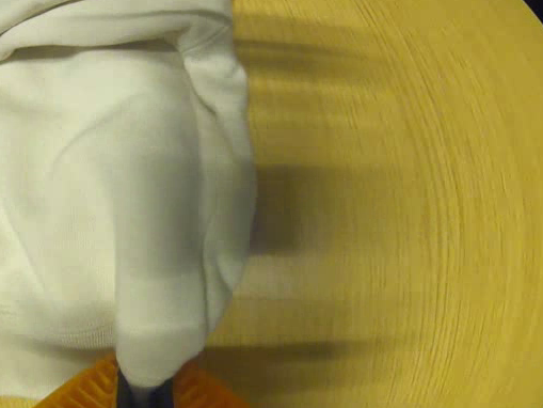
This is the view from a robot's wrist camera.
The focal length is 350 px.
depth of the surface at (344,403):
0.153 meters
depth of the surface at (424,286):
0.166 meters
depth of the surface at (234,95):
0.144 meters
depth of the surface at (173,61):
0.136 meters
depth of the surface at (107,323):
0.115 meters
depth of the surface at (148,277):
0.112 meters
